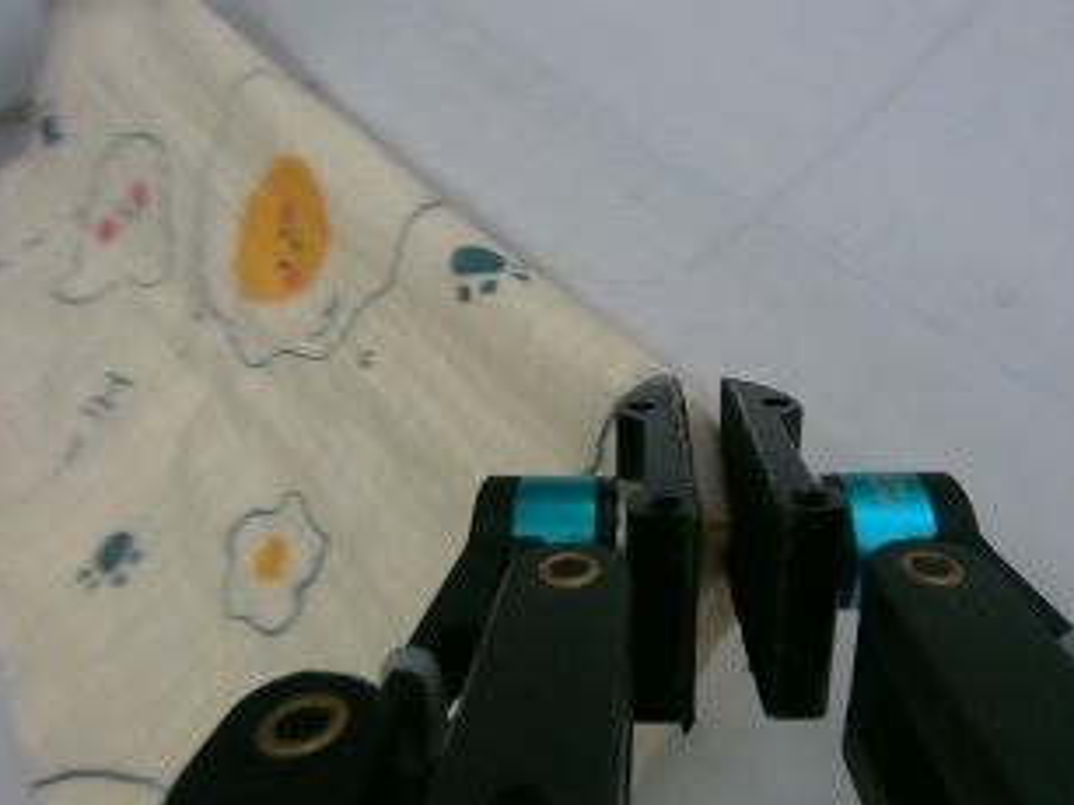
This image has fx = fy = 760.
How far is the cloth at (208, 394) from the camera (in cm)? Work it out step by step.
True span ≈ 15.0 cm
Edge pixels: (4, 658), (392, 158)
Span in the image = √((392 − 4)² + (658 − 158)²) = 633 px
Depth = focal length × true span ÷ span in the image = 760 × 15.0 ÷ 633 = 18.0 cm
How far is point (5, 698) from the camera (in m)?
0.168
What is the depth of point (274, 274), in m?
0.204
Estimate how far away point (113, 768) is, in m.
0.146
